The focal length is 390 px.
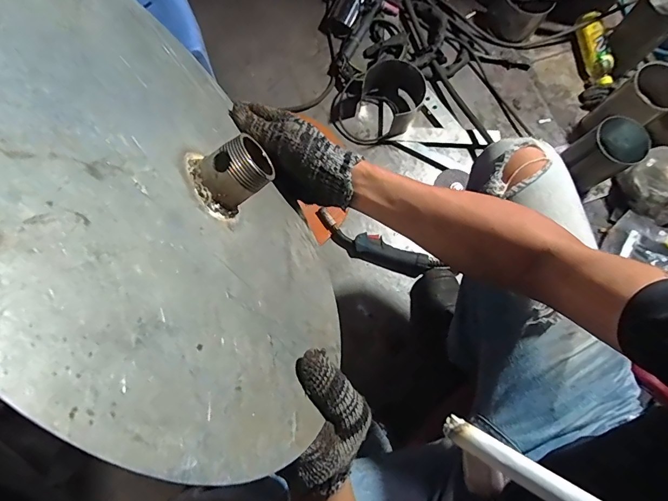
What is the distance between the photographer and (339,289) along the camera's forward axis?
93.5 centimetres

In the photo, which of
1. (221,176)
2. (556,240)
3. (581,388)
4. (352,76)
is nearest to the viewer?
(221,176)

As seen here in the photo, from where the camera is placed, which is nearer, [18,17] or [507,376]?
[18,17]

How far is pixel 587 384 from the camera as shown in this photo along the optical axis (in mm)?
493

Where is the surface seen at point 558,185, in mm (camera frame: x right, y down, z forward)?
(303, -87, 523)

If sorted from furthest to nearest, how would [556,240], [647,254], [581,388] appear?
1. [647,254]
2. [581,388]
3. [556,240]

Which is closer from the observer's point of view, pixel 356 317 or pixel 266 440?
pixel 266 440

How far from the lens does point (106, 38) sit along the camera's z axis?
0.877ft

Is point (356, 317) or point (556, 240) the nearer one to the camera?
point (556, 240)

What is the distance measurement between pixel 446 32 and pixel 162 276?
1.120 m

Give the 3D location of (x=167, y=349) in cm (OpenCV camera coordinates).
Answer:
(-8.2, 4.9, 19.2)

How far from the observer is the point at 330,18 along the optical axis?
41.21 inches

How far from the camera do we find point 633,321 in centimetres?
30.2

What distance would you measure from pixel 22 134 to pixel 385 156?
2.930 ft

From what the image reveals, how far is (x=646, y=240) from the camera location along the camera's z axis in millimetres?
856

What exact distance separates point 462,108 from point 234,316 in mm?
937

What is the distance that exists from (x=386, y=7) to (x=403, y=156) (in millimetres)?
430

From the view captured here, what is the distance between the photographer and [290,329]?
0.313 metres

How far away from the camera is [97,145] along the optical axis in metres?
0.209

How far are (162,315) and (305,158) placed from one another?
0.862ft

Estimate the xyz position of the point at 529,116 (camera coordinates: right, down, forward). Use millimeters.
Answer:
(518, -356, 1028)

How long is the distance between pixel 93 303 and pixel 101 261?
0.074 feet

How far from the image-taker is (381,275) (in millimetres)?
930
